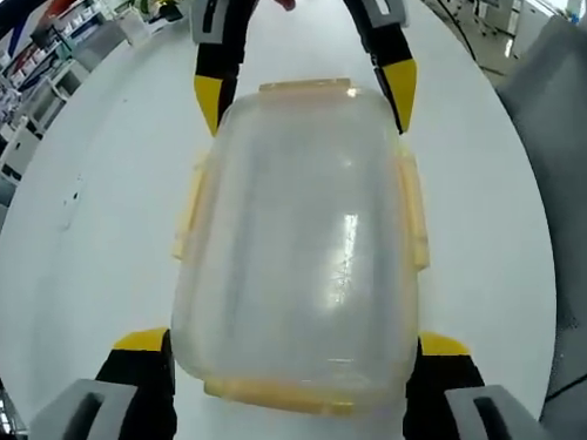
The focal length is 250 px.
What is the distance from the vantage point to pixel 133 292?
18.9 cm

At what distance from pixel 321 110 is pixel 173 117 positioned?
24.1 centimetres

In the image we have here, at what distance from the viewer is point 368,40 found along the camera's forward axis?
0.11 metres

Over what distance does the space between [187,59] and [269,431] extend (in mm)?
546

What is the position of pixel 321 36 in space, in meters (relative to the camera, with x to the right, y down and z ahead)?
(0.044, -0.287, 0.310)

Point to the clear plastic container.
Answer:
(297, 235)

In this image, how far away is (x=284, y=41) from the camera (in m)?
0.32

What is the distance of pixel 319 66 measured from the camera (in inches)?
10.67

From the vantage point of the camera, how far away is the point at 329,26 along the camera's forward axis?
327mm

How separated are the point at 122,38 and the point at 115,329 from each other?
2.53m

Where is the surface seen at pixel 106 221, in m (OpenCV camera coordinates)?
(-0.222, 0.002, 0.234)

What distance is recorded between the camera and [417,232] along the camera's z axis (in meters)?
0.10

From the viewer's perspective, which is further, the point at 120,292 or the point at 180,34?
the point at 180,34

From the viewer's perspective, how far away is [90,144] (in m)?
0.33

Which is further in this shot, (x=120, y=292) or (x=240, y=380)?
(x=120, y=292)

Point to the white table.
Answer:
(96, 235)

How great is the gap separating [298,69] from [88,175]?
349mm

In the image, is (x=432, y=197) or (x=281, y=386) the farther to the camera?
(x=432, y=197)

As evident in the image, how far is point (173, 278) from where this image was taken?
188 millimetres
